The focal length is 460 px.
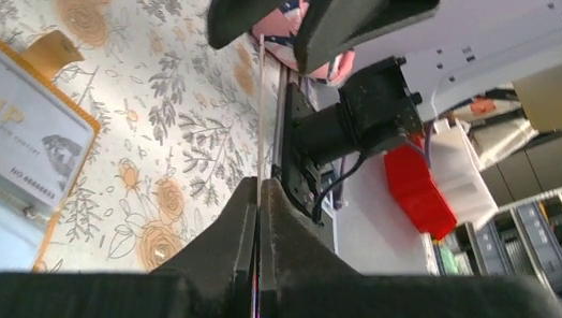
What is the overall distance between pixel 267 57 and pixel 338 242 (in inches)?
9.86

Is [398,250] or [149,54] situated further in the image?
[398,250]

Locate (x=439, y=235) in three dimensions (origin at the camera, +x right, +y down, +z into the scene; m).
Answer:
(0.313, 0.150, 0.935)

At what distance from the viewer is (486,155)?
1.44 m

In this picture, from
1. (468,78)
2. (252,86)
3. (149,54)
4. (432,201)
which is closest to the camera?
(149,54)

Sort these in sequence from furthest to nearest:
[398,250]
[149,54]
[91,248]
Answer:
[398,250] > [149,54] > [91,248]

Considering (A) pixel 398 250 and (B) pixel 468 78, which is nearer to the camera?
(B) pixel 468 78

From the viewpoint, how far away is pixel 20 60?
248 mm

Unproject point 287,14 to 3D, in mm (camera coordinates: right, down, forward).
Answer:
(8, -174, 545)

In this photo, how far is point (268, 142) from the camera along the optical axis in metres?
0.50

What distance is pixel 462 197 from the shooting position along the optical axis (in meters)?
0.86

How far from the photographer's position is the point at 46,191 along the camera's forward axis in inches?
9.00

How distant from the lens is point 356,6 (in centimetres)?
15.0

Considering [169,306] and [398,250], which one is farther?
[398,250]

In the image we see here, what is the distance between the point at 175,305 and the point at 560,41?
0.49 metres

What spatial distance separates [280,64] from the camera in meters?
0.63

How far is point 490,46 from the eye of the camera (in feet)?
1.49

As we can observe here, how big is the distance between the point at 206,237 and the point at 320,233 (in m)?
0.43

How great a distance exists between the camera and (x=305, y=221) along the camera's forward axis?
0.49 meters

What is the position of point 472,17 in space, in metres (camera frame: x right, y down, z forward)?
(0.312, -0.231, 0.745)

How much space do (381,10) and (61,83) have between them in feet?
0.67

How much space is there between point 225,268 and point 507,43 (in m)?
0.46

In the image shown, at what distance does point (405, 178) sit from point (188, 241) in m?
0.61
